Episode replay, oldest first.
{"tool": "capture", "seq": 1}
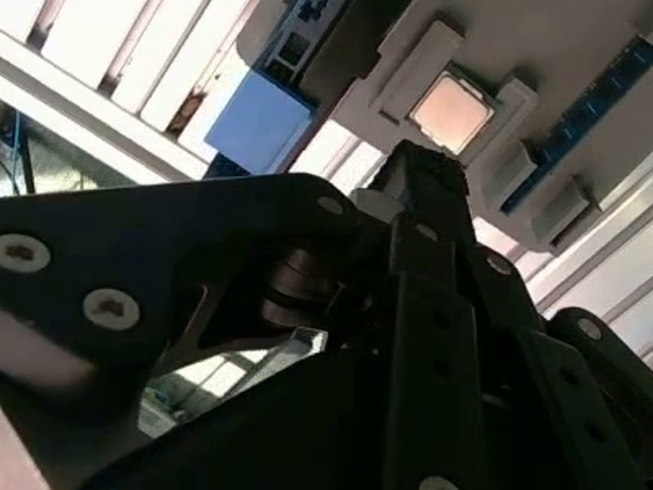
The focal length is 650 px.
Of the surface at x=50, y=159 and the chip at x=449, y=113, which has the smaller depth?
chip at x=449, y=113
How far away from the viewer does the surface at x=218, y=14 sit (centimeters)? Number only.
32.1
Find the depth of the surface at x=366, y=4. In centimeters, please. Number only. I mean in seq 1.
16.1
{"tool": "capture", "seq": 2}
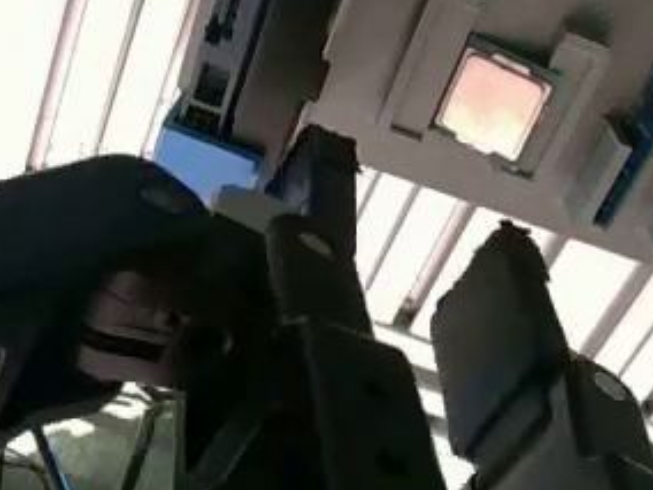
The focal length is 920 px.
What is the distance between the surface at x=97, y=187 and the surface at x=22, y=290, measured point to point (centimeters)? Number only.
2.1
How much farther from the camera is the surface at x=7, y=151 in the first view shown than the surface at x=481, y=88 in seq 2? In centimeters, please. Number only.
97.1
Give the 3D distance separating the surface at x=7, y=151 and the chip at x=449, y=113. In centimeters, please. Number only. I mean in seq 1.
118.8
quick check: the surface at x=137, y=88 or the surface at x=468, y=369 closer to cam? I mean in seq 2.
surface at x=468, y=369
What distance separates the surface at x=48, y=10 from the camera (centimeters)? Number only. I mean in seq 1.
33.2
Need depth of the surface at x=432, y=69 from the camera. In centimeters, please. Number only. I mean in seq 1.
30.8
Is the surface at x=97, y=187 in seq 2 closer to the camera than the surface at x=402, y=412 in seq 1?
nope
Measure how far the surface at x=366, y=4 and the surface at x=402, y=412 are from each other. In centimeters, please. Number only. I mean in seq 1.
11.9
